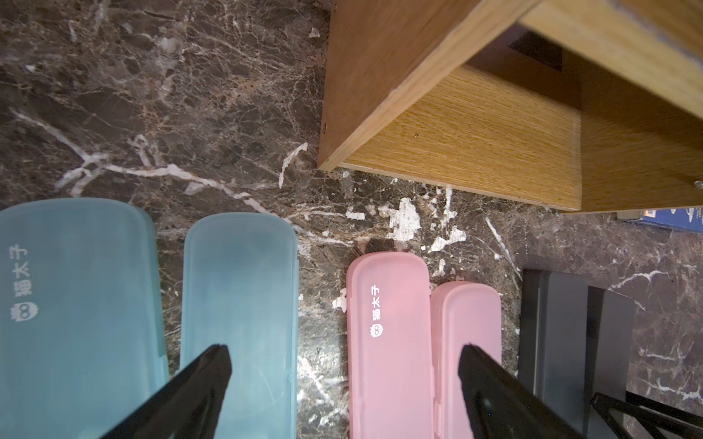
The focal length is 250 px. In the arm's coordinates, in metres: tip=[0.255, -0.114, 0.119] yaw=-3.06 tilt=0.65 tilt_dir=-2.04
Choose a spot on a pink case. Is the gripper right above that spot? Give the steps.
Pink case: pixel (386, 278)
Going straight down, the gripper lands at: (296, 300)
Error right in the picture ≈ 0.073 m
Error up in the picture ≈ 0.012 m
Picture right, in the arm's axes = (cos(yaw), sin(yaw)) = (cos(-3.06), sin(-3.06)) = (-0.997, -0.082)
Picture up, in the arm's axes = (-sin(yaw), cos(yaw)) = (0.082, -0.997)
Move = error right × picture right + error up × picture up = 0.073 × (-0.997, -0.082) + 0.012 × (0.082, -0.997) = (-0.072, -0.018) m
Goal = tip + move = (0.255, -0.114) + (-0.072, -0.018) = (0.183, -0.132) m
Distance to move = √((-0.072)² + (-0.018)²) = 0.074 m
Lined up (within 0.02 m)? 0.074 ≥ 0.02, so no
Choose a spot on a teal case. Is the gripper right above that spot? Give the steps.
Teal case: pixel (240, 261)
Going straight down, the gripper lands at: (296, 300)
Error right in the picture ≈ -0.039 m
Error up in the picture ≈ 0.028 m
Picture right, in the arm's axes = (cos(yaw), sin(yaw)) = (cos(-3.06), sin(-3.06)) = (-0.997, -0.082)
Picture up, in the arm's axes = (-sin(yaw), cos(yaw)) = (0.082, -0.997)
Move = error right × picture right + error up × picture up = -0.039 × (-0.997, -0.082) + 0.028 × (0.082, -0.997) = (0.041, -0.025) m
Goal = tip + move = (0.255, -0.114) + (0.041, -0.025) = (0.296, -0.139) m
Distance to move = √(0.041² + (-0.025)²) = 0.048 m
Lined up (within 0.02 m)? 0.048 ≥ 0.02, so no
